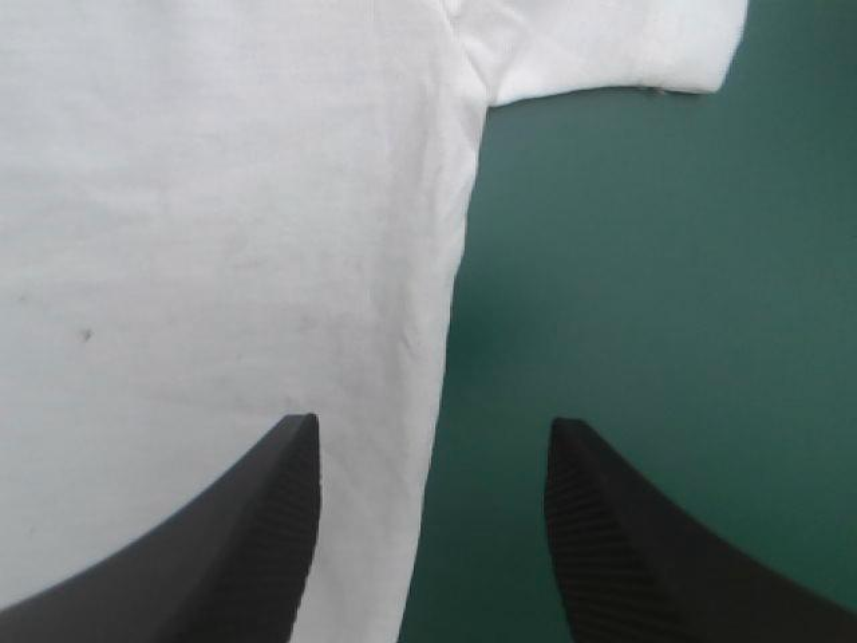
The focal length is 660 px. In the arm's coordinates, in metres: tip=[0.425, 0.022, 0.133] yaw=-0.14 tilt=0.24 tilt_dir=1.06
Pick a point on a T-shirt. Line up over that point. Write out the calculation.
T-shirt: pixel (236, 177)
Where the gripper would land: (415, 389)
Offset right in the image ≈ -0.044 m
Offset up in the image ≈ 0.053 m
Image right, in the arm's axes = (cos(yaw), sin(yaw)) = (cos(-0.14), sin(-0.14)) = (0.990, -0.140)
Image up, in the arm's axes = (-sin(yaw), cos(yaw)) = (0.140, 0.990)
Move = offset right × image right + offset up × image up = -0.044 × (0.990, -0.140) + 0.053 × (0.140, 0.990) = (-0.036, 0.059) m
New position = tip + move = (0.425, 0.022) + (-0.036, 0.059) = (0.389, 0.081) m
Length of the move = √((-0.036)² + 0.059²) = 0.069 m
Already lined up (within 0.02 m)? 0.069 ≥ 0.02, so no
